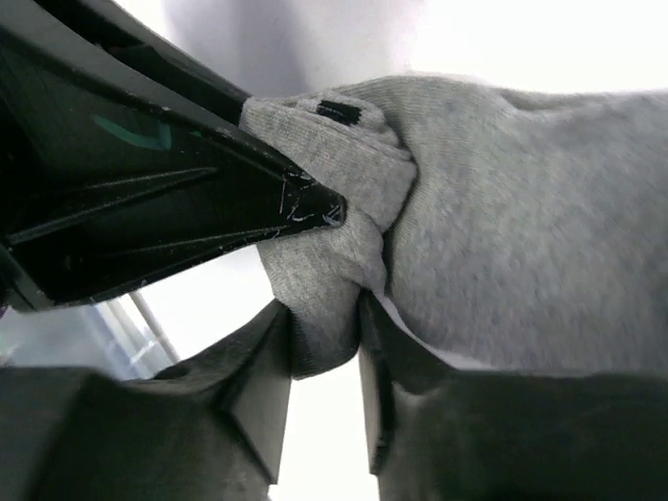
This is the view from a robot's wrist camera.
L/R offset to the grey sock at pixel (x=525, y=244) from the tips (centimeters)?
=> 5.3 centimeters right
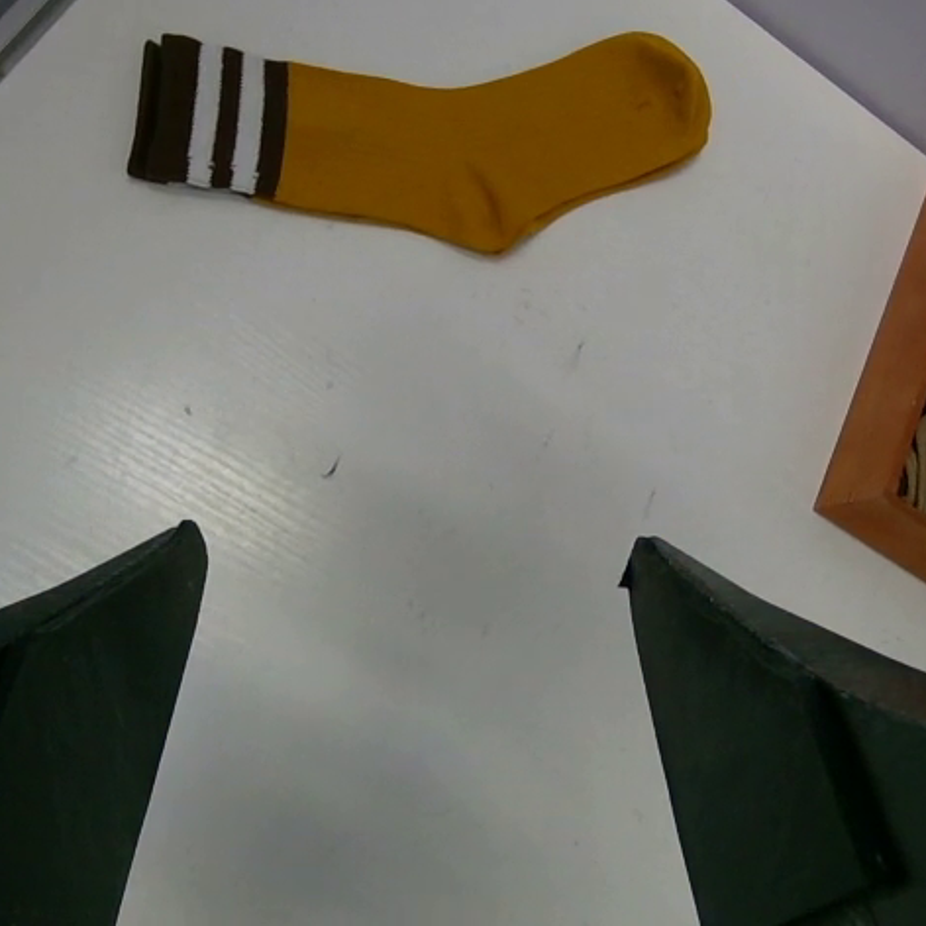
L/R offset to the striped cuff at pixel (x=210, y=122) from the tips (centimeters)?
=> 10.9 centimeters left
